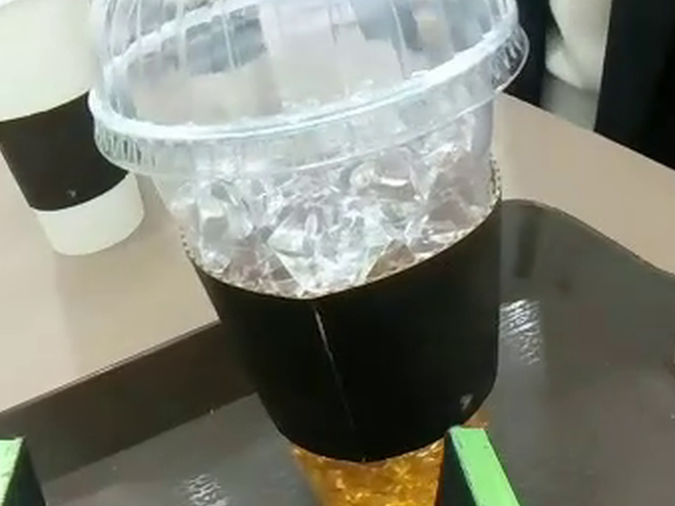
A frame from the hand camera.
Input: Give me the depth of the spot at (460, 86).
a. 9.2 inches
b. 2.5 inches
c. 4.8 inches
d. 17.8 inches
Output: c
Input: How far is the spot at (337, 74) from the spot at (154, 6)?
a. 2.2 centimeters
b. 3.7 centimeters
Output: b
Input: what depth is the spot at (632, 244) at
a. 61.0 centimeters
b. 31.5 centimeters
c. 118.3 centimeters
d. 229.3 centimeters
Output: b
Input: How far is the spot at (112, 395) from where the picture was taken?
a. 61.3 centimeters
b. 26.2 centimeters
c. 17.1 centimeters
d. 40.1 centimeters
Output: b
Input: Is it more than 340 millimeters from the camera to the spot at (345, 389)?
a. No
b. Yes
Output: a
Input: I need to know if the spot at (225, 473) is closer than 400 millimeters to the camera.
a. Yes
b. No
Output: a
